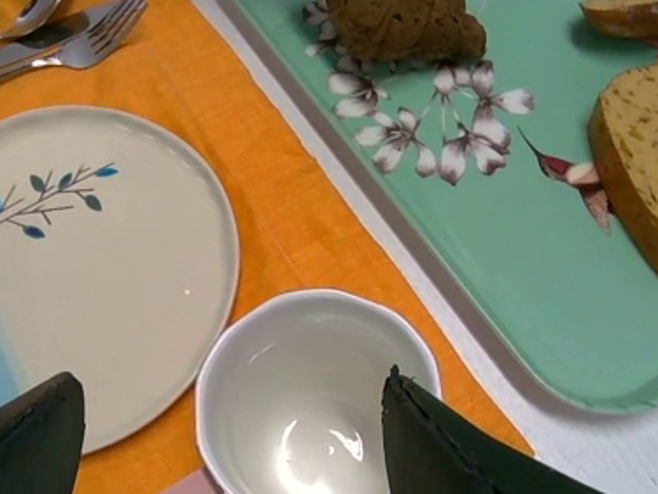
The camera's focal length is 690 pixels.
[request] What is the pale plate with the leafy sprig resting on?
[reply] The plate is resting on an orange cloth.
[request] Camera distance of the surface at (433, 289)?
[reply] Around 362 mm
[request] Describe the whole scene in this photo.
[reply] A table is set with a pale plate decorated with a blue-leaved sprig, a white bowl-like dish and some metal cutlery on an orange cloth. Beside them is a green tray with a floral and bird design, holding pieces of what looks like bread. Two dark gripper fingers reach in from the bottom of the view.
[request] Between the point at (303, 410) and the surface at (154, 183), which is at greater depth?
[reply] The surface at (154, 183)
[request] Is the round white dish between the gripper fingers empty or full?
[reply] Empty
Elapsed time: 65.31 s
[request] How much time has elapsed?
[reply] The elapsed time is 65.31 s.
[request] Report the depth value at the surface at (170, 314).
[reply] Around 348 mm
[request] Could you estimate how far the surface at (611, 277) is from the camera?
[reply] Around 361 mm
